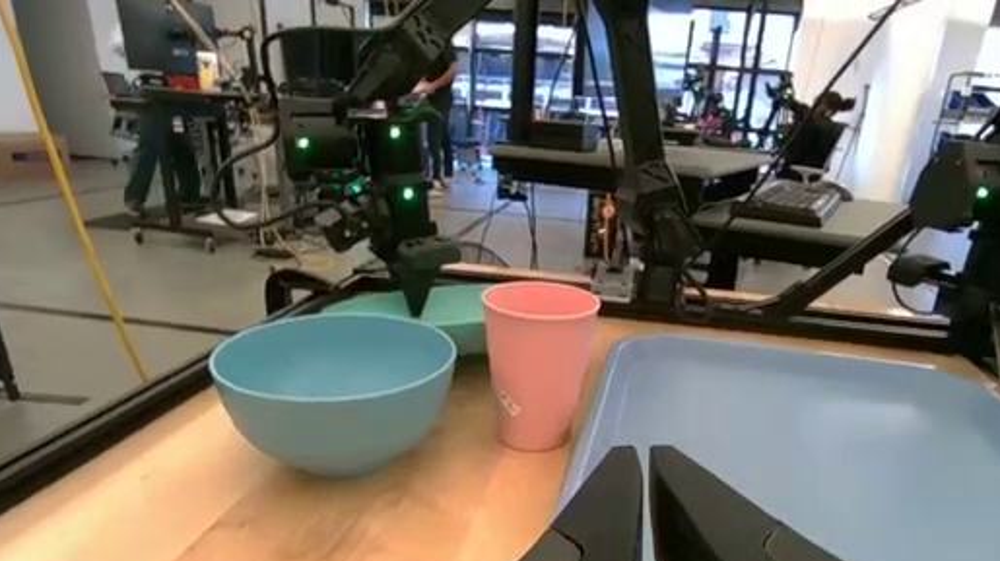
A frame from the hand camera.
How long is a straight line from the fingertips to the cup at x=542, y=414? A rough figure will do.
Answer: The cup at x=542, y=414 is 14 in away.
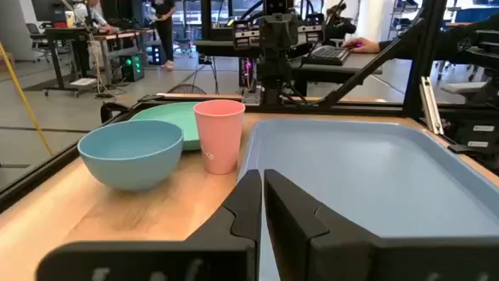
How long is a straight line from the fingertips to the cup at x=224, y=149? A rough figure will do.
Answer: The cup at x=224, y=149 is 13 in away.
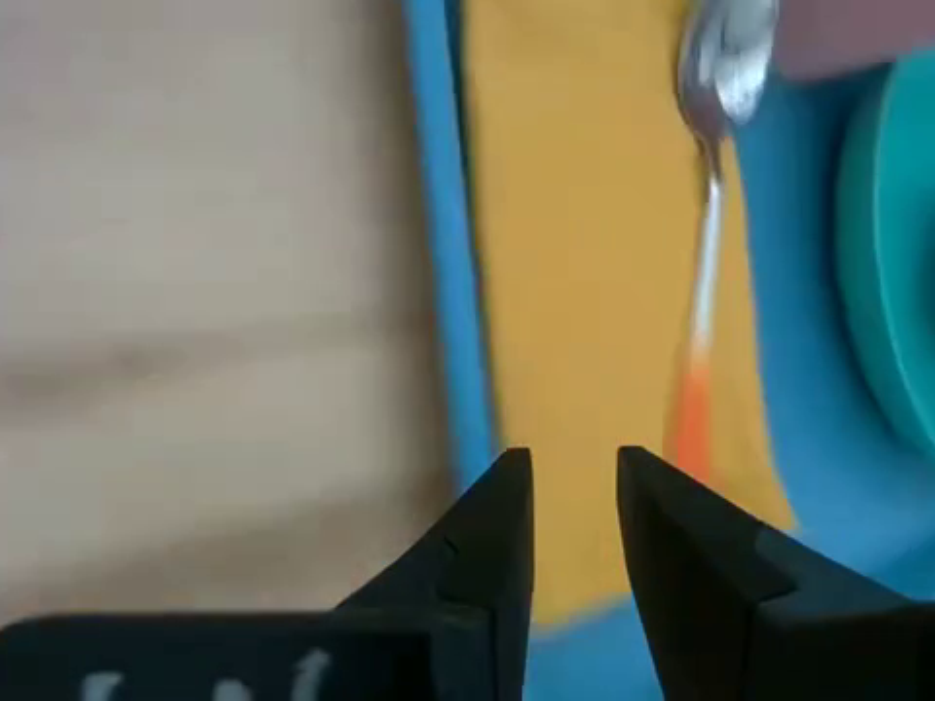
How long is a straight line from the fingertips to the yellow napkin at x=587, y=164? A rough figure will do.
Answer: The yellow napkin at x=587, y=164 is 5 in away.
